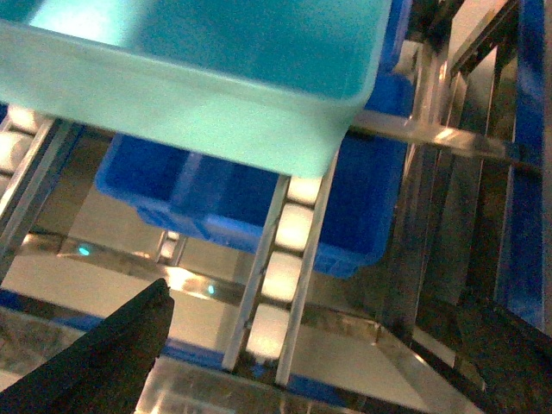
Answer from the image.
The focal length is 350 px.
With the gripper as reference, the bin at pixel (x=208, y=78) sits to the left.
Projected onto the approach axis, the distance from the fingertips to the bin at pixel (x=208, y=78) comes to 70mm.
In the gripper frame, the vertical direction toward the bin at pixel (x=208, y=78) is up.
